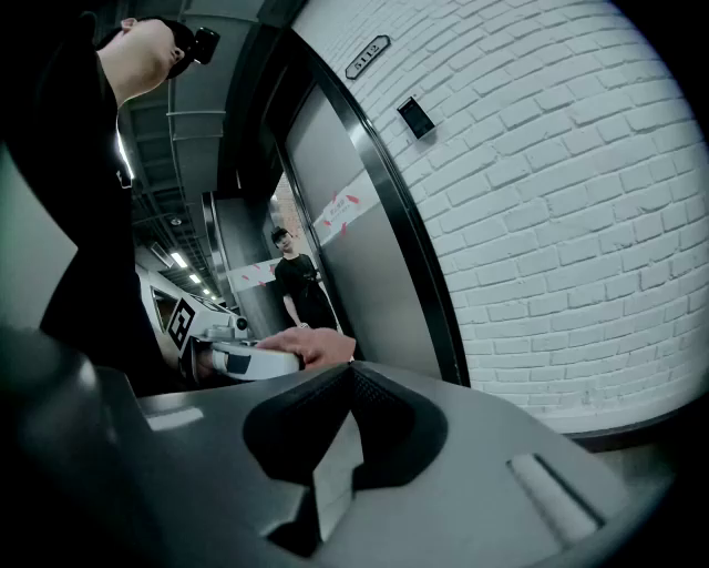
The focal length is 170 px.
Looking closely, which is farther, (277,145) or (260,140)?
(260,140)

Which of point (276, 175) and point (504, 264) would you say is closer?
point (504, 264)

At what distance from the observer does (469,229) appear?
423 mm

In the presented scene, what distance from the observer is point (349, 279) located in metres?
1.18

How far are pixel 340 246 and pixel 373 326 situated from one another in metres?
0.60

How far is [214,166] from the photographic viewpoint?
169.6 centimetres

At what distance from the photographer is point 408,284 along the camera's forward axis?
2.655ft

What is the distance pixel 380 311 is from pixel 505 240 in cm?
77.4

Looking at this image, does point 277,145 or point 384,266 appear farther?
point 277,145

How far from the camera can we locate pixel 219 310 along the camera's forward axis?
0.640ft

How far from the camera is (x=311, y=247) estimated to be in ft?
4.35

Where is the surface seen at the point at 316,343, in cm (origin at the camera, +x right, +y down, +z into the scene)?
(-3.7, 6.2, 15.8)

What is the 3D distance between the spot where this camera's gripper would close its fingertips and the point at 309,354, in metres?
0.06

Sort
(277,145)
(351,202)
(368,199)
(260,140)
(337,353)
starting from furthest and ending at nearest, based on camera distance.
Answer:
(260,140), (277,145), (351,202), (368,199), (337,353)

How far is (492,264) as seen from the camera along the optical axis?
0.40 metres

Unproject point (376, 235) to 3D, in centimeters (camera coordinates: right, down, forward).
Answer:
(12.2, -24.3, 88.4)

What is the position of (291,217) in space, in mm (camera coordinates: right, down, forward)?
(-896, -910, 2269)

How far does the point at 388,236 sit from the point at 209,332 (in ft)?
2.63

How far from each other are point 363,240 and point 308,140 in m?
0.98

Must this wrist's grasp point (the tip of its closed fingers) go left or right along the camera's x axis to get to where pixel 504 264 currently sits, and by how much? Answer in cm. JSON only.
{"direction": "right", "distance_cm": 43.1}

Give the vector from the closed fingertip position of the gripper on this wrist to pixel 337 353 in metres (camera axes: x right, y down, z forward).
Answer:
(-0.010, 0.022, 0.057)

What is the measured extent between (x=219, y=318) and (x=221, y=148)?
2848 millimetres

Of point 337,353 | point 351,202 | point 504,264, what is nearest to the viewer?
point 337,353

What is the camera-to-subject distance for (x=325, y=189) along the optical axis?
110.5cm

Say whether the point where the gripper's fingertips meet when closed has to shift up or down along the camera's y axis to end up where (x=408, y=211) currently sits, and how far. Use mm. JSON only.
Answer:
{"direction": "up", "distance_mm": 281}

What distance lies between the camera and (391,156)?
1.683 ft

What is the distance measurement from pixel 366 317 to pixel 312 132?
145.3cm
